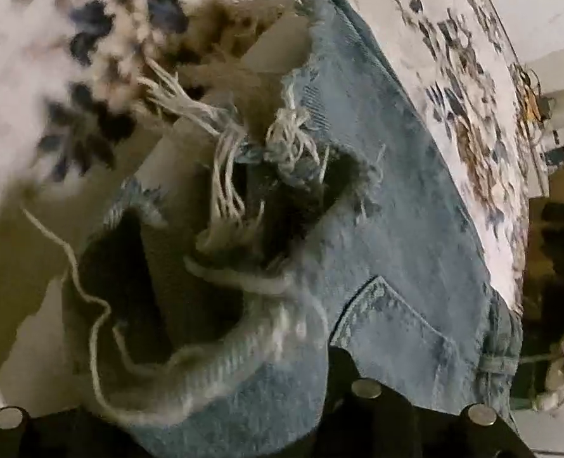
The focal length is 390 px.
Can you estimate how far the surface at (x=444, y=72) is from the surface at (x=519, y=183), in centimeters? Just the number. 43
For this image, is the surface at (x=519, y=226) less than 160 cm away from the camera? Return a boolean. true
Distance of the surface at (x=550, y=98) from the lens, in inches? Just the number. 53
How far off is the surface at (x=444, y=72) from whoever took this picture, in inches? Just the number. 19
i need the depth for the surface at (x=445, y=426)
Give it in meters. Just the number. 0.07
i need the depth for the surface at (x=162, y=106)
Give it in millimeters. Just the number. 176
